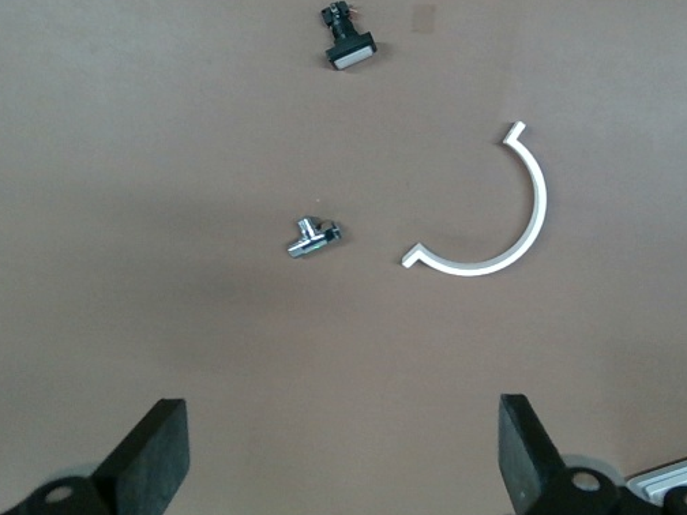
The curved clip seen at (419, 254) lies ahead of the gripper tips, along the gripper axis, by 0.40 meters.
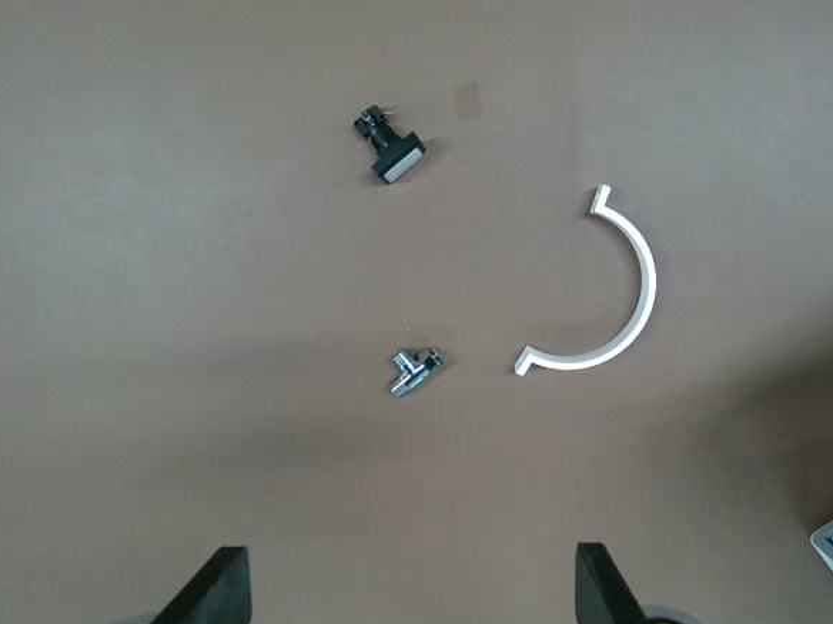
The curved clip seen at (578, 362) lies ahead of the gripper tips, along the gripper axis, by 0.38 meters.
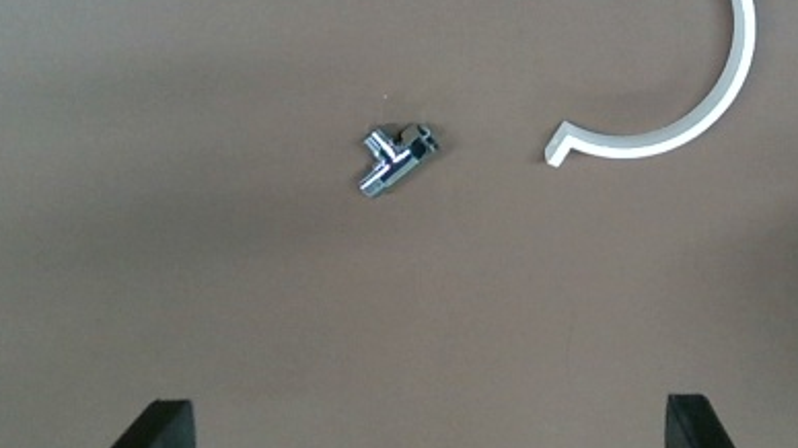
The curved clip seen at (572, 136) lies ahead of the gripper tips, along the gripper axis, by 0.36 meters.
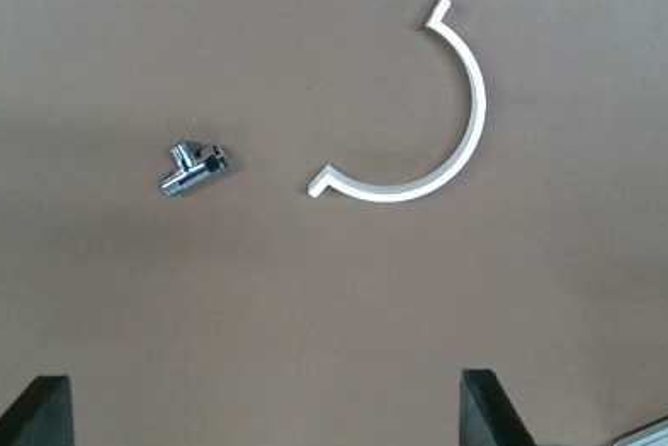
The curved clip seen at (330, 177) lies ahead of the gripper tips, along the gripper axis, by 0.39 meters.
